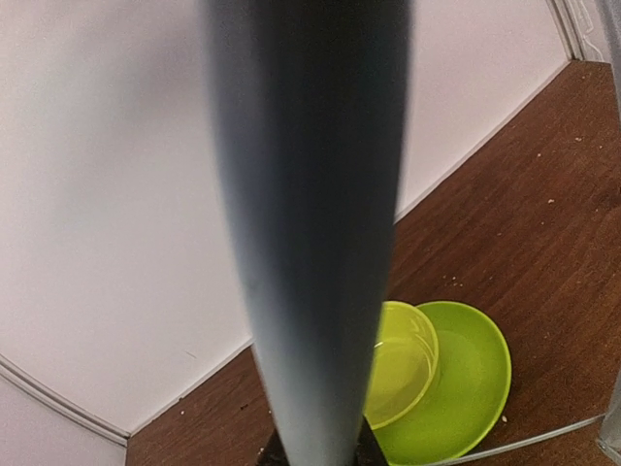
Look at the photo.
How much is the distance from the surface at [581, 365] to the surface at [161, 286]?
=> 19.5 inches
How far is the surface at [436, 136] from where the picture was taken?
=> 17.3 inches
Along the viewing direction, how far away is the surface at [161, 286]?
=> 17.1 inches
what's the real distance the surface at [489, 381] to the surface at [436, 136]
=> 13.8 inches
